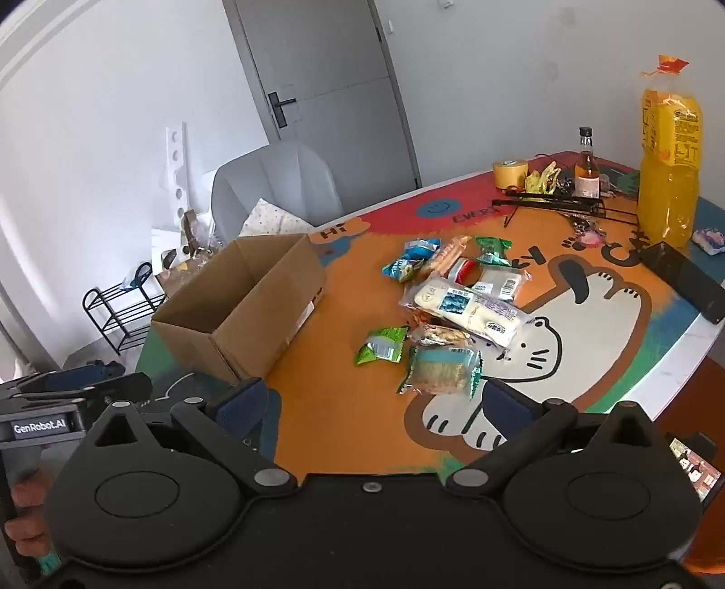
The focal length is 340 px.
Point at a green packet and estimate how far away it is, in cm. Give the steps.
Pixel: (384, 344)
Edge pixels: (381, 329), (382, 359)
Span in pixels = √((382 − 381)² + (359 − 329)²) = 30 px
Real span ≈ 3.3 cm
Depth = focal length × real span / span in pixels = 340 × 3.3 / 30 = 37.4 cm
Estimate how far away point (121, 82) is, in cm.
129.4
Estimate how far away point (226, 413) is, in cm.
9.6
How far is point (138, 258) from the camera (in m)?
1.88
